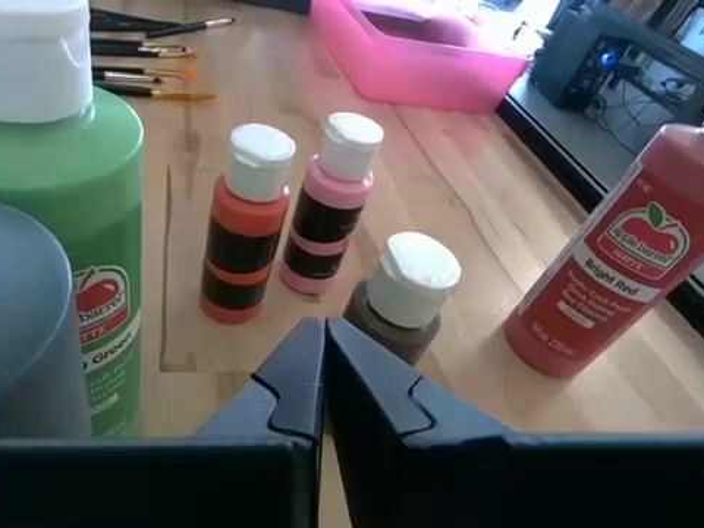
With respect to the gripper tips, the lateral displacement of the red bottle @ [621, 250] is 14.1 cm to the right.
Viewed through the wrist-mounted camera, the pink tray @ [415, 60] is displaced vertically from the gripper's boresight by 7.4 cm up.
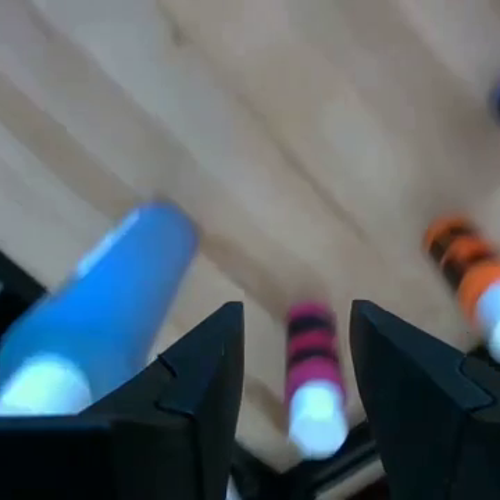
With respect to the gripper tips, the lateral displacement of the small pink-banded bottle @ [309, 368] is 1.3 cm to the right.
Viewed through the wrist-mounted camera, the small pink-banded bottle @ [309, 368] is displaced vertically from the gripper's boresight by 8.9 cm down.
